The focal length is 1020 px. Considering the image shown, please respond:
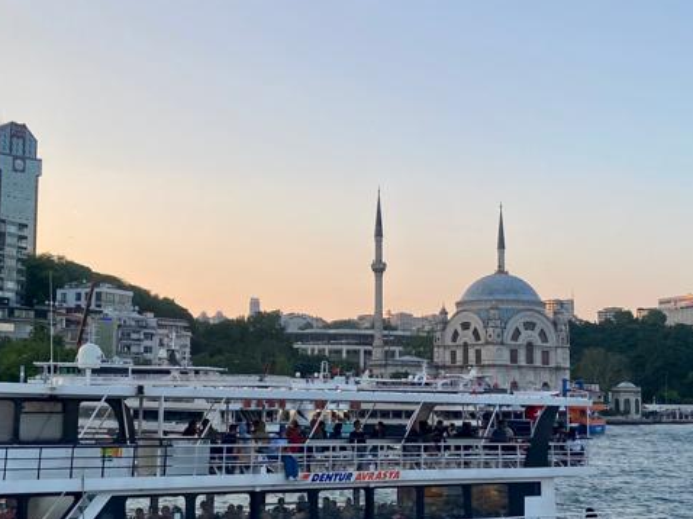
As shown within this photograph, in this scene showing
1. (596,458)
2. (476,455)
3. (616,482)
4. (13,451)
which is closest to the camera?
(13,451)

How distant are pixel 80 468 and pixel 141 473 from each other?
1039 millimetres

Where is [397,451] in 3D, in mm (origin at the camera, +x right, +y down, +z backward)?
(965, 3654, -19168)

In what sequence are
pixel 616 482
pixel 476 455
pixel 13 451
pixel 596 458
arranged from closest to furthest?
pixel 13 451
pixel 476 455
pixel 616 482
pixel 596 458

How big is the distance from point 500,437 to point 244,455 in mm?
5889

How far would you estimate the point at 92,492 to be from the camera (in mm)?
15249

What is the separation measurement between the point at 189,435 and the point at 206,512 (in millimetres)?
2427

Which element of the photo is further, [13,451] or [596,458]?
[596,458]

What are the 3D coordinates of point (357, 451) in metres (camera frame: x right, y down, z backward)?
(0.19, 3.57, -18.69)

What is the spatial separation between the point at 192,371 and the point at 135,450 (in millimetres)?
3324

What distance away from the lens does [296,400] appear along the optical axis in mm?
18259

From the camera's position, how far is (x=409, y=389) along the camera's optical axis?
63.3 ft

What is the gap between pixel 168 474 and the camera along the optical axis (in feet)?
53.9

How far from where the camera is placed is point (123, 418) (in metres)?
16.6

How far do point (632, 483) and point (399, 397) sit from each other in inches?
1288

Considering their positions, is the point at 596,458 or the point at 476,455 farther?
the point at 596,458

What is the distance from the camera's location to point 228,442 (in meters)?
17.5

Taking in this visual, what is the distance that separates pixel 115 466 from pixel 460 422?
919 centimetres

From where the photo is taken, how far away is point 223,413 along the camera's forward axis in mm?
20029

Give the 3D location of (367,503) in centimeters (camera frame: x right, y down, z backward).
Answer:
(37, 441, -1815)

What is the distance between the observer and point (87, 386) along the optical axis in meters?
15.8

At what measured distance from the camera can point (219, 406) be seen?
18.7m
